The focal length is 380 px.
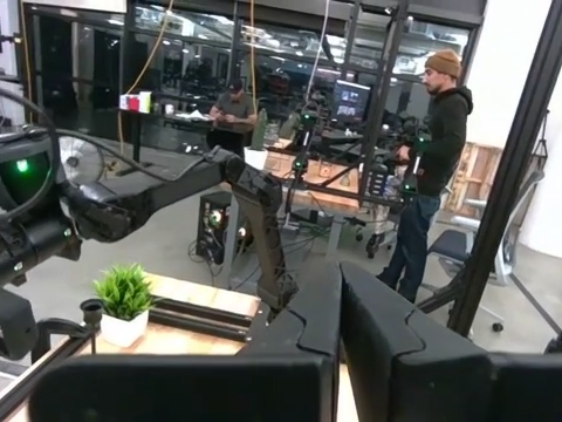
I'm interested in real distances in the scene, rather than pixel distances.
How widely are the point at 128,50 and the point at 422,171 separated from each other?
373.0 cm

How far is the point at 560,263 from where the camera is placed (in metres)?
3.73

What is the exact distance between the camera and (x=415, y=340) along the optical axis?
0.199 feet

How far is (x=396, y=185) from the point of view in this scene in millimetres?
2314

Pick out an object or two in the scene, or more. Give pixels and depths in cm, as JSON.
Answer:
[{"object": "person", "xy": [432, 164], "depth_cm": 211.7}]

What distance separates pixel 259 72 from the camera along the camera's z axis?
4.08 meters

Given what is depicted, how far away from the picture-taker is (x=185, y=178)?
555 millimetres

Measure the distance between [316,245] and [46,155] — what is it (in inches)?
111.63

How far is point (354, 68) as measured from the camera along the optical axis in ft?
10.96

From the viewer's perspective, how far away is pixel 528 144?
0.59m

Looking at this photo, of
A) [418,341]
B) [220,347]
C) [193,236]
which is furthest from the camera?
[193,236]

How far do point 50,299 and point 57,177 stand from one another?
6.933ft

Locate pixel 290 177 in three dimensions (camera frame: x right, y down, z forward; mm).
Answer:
(60, -189, 2156)

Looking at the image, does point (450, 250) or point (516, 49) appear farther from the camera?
point (516, 49)

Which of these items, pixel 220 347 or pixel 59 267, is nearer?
pixel 220 347

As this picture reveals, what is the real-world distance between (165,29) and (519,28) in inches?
147.57

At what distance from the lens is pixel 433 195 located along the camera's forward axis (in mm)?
2175

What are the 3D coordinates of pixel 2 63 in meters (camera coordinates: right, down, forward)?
(-2.456, -1.302, 3.508)
